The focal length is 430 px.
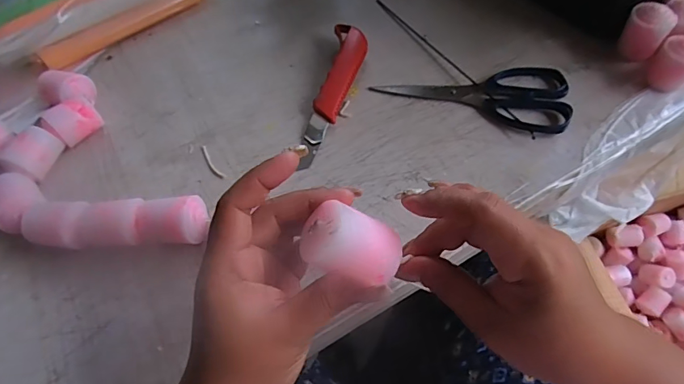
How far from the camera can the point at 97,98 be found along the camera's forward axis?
447 millimetres

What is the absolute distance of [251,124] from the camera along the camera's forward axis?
0.423m

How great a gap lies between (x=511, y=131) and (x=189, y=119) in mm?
310

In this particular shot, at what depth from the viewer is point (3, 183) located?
1.198 feet

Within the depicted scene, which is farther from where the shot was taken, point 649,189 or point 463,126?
point 649,189

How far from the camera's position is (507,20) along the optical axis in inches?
18.82

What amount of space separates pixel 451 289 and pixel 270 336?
9.6 centimetres

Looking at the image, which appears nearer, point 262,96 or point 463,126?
point 463,126

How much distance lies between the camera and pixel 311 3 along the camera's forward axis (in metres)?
0.522

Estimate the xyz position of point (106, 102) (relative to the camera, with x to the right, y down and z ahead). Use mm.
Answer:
(-244, -93, 445)

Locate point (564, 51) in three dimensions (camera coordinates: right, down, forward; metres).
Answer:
(0.231, -0.146, 0.445)

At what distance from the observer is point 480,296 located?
8.47 inches

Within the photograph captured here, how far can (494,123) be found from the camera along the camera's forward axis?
1.311ft

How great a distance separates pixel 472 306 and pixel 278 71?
334 millimetres

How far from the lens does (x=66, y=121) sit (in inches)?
15.49

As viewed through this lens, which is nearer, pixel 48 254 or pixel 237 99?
pixel 48 254

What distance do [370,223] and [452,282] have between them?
0.055 m

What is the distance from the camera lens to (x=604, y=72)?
427 millimetres

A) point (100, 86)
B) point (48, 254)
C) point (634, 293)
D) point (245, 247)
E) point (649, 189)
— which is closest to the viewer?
point (245, 247)

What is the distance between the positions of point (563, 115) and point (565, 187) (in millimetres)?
68

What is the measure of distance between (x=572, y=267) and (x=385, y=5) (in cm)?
40.6

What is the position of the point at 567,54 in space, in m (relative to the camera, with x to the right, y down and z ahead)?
(0.232, -0.141, 0.442)

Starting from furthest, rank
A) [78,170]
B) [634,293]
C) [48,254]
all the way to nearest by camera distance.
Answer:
[634,293], [78,170], [48,254]
